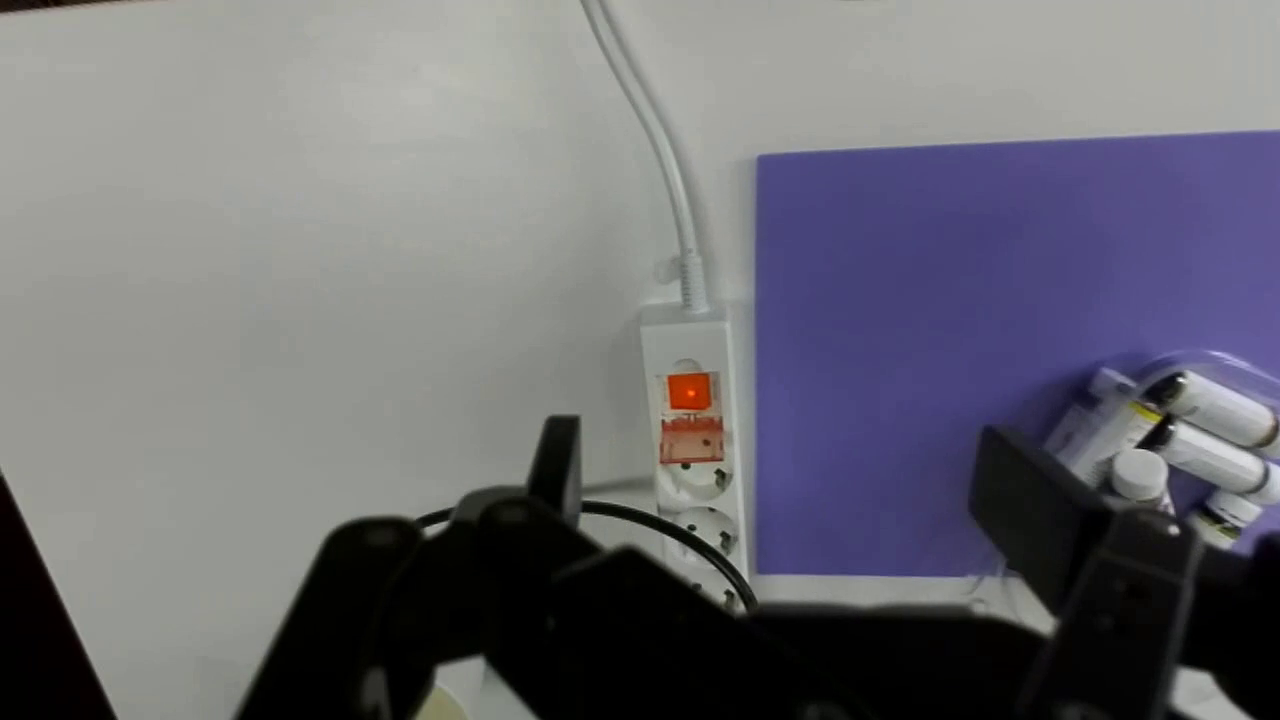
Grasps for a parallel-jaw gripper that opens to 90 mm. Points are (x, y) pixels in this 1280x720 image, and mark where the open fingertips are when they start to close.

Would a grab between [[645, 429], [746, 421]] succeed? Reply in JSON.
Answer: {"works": true}

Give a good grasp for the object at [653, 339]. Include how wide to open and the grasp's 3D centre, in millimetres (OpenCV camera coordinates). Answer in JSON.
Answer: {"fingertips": [[633, 388], [754, 378]], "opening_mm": 67, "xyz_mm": [26, 11, 408]}

